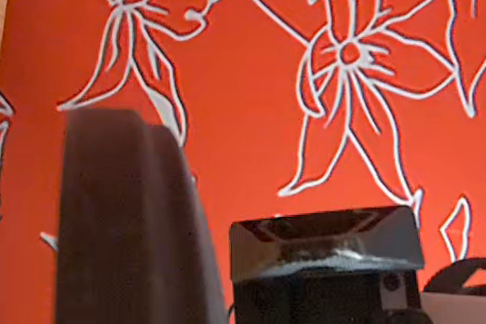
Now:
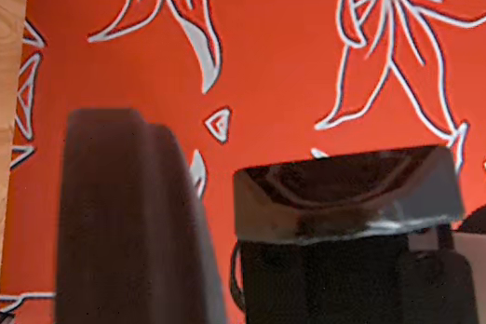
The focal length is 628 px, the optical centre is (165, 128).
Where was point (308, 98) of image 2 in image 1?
[271, 165]
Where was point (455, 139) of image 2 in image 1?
[412, 204]
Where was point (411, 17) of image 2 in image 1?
[366, 88]
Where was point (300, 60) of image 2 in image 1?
[262, 128]
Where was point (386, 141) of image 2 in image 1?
[348, 203]
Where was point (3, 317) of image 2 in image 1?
out of view
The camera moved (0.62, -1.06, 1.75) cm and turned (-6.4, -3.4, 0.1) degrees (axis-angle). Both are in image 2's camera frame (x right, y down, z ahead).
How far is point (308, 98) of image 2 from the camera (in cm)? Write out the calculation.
Match in image 1: (271, 165)
Lens distortion: small
Without the rotation = (271, 165) rotated by (6.4, 3.4, -0.1) degrees = (310, 95)
Disparity in y = 95 - 98 = -3 px, too small to triangulate
Depth ~ 82.6 cm
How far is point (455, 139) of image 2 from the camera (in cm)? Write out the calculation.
Match in image 1: (412, 204)
Lens distortion: small, but non-square pixels can throw off triangulation
Depth ~ 81.0 cm
